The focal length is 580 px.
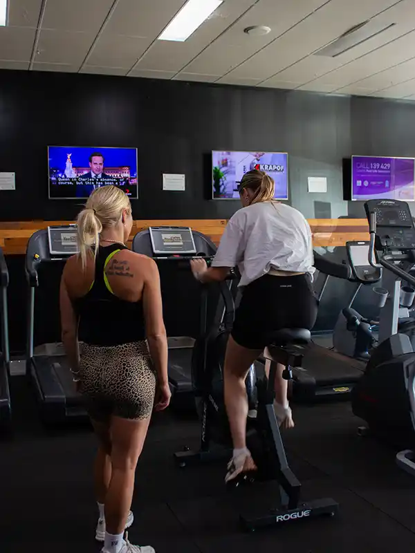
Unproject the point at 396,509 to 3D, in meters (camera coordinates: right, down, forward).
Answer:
(0.94, 1.16, 2.86)

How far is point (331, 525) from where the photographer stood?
269cm

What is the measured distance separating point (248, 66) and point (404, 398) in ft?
12.8

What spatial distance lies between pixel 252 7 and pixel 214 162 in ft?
7.69

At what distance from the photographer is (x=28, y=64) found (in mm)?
5605

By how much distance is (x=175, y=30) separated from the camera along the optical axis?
480 cm

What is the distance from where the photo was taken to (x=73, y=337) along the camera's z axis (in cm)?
230

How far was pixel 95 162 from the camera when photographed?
6113 millimetres

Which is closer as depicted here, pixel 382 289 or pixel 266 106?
pixel 382 289

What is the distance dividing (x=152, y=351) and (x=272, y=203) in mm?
1077

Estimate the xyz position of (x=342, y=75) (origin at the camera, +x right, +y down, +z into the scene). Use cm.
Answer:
(144, -216, 618)

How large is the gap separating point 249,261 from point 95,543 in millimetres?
1446

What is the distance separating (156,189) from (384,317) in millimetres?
2903

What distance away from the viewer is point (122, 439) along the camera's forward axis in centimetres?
211

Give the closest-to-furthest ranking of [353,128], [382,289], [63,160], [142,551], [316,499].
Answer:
1. [142,551]
2. [316,499]
3. [382,289]
4. [63,160]
5. [353,128]

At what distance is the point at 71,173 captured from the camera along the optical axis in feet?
19.8

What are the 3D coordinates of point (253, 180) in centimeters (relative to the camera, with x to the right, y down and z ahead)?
(23, -49, 293)

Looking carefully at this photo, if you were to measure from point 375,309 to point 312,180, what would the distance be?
6.04 feet

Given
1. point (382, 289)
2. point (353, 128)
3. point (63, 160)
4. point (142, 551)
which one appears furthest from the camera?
point (353, 128)

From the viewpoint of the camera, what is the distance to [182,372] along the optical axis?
4691 millimetres

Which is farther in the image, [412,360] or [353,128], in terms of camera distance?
[353,128]

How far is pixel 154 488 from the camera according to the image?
309cm
